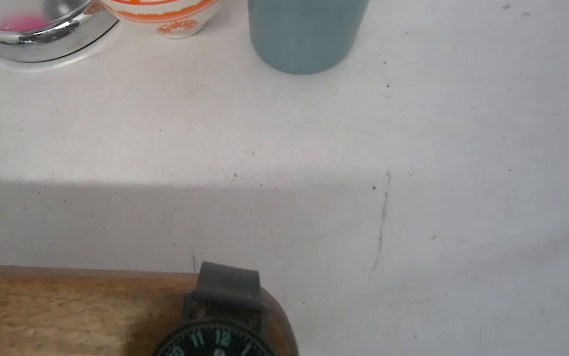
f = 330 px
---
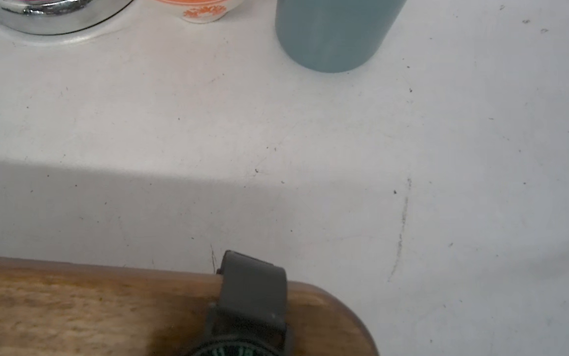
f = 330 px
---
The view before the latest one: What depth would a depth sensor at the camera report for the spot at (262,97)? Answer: approximately 23.5 cm
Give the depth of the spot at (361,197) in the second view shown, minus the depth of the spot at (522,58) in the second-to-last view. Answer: -3.6 cm
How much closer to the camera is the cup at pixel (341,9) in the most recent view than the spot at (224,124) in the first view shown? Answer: 3.5 cm
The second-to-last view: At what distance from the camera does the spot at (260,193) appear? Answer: approximately 20.7 cm
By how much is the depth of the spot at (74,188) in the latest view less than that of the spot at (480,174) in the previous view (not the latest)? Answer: 3.1 cm
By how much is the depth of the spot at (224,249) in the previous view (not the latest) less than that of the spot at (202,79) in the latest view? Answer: 3.6 cm
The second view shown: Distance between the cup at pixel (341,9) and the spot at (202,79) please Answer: approximately 9.6 cm
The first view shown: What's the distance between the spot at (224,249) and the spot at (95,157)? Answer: approximately 11.2 cm
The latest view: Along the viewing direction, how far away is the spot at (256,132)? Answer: approximately 21.9 cm
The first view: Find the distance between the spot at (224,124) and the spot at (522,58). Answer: approximately 19.7 cm
